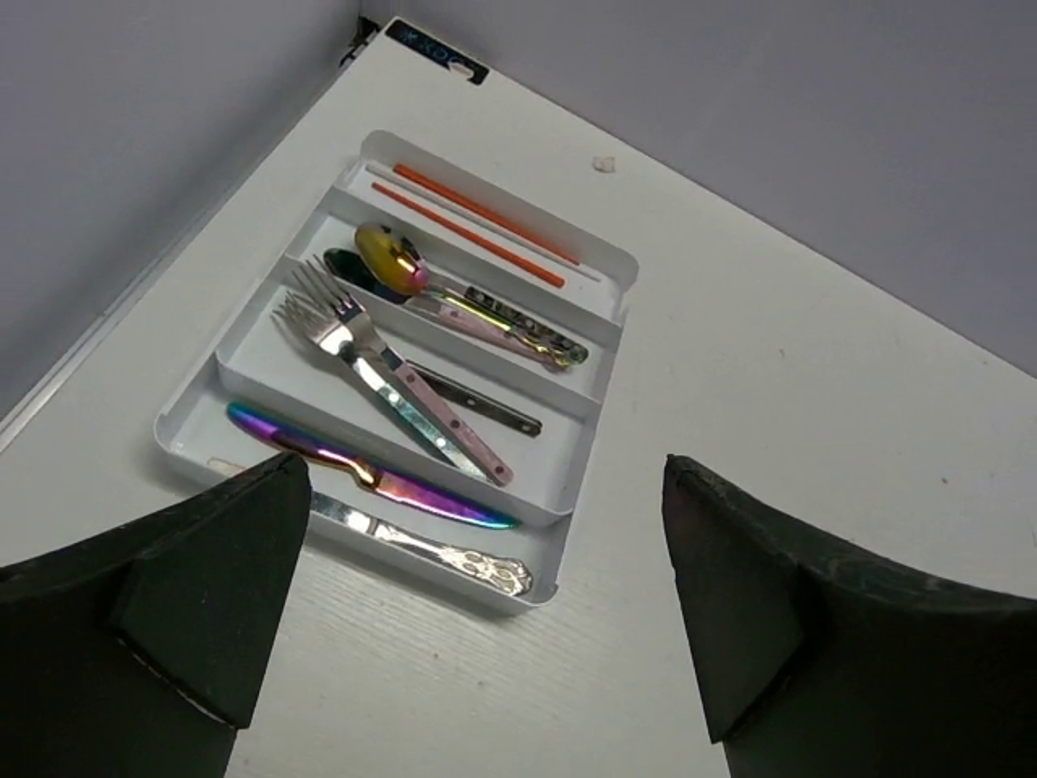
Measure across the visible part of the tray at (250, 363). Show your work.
True span ≈ 27.1 cm
Edge pixels: (250, 289), (593, 436)
Span in the image = √((593 − 250)² + (436 − 289)²) = 373 px
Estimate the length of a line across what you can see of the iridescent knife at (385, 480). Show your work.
True span ≈ 20.0 cm
Edge pixels: (228, 412), (497, 529)
Span in the image = √((497 − 228)² + (529 − 412)²) = 293 px
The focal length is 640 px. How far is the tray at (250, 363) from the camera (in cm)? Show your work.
Depth = focal length × true span / span in the image = 640 × 27.1 / 373 = 46.5 cm
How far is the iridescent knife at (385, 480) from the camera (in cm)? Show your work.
Depth = focal length × true span / span in the image = 640 × 20.0 / 293 = 43.7 cm
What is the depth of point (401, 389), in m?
0.459
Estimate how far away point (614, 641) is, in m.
0.449
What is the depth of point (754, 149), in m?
0.656
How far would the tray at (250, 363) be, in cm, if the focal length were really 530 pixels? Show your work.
Depth = focal length × true span / span in the image = 530 × 27.1 / 373 = 38.5 cm
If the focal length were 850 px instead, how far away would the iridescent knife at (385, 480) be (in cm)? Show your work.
Depth = focal length × true span / span in the image = 850 × 20.0 / 293 = 58.0 cm
